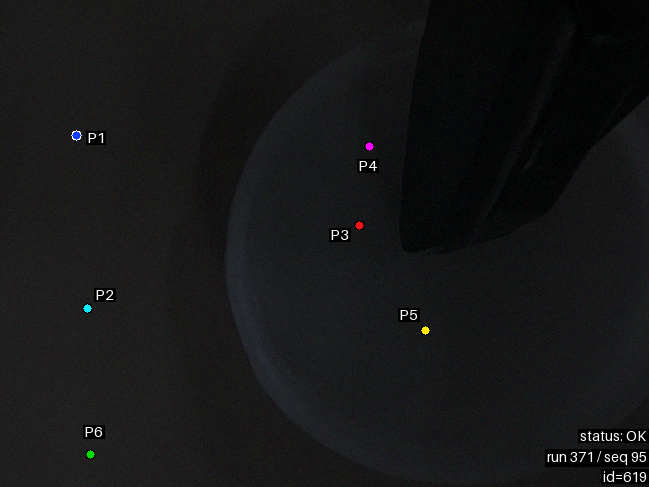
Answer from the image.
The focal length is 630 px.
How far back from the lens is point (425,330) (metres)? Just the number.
0.095

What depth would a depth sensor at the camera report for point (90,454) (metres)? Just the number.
0.099

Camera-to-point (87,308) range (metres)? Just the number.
0.099

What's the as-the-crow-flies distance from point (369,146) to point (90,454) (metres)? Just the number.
0.067

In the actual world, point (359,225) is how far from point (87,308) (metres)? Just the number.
0.046

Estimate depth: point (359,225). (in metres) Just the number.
0.097

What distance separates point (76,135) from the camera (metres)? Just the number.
0.099

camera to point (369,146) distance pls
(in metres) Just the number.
0.097

